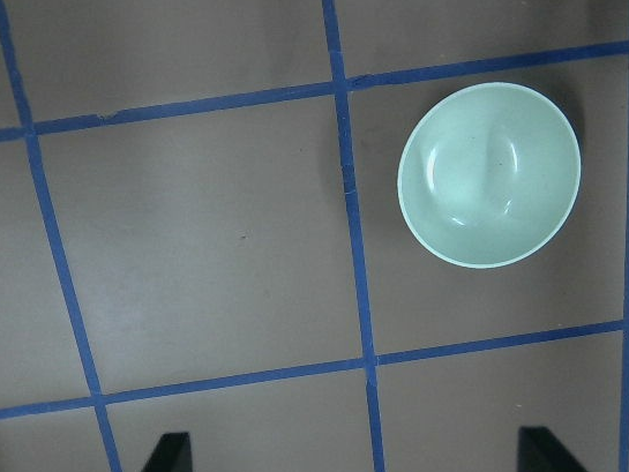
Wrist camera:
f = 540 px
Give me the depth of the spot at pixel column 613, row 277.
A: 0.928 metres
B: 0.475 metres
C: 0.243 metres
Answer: B
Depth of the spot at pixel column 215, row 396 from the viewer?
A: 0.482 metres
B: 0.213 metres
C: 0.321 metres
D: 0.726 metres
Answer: A
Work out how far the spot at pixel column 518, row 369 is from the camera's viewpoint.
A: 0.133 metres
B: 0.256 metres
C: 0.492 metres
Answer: C
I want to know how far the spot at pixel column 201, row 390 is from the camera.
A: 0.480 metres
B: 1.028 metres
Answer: A
